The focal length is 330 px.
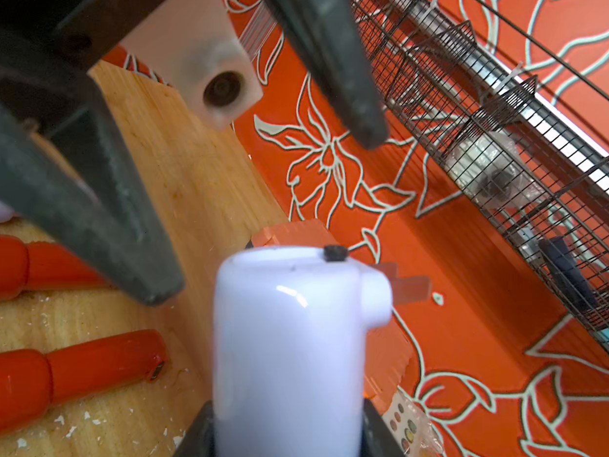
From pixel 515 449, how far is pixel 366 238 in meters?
0.368

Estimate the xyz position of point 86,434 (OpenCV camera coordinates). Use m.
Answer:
(-0.158, 0.139, 0.228)

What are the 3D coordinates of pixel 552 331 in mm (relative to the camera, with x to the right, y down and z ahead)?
(348, 135, 483)

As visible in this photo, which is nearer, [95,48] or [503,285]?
[95,48]

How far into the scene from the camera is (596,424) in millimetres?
455

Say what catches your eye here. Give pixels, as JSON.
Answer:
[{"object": "lilac flashlight", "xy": [285, 362]}]

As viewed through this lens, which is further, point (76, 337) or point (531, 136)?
point (531, 136)

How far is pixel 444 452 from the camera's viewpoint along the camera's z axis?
540 mm

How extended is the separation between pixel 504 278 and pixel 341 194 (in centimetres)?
30.0

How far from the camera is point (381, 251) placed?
60.9 centimetres

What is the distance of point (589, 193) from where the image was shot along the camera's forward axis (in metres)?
0.438

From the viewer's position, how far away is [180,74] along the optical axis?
0.452ft

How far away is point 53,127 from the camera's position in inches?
3.41

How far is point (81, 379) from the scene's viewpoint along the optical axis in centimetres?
22.1

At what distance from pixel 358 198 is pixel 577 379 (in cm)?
40.1

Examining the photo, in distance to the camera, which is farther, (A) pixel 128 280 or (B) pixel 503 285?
(B) pixel 503 285

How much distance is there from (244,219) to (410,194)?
292 millimetres

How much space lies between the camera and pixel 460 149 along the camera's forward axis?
1.276 feet
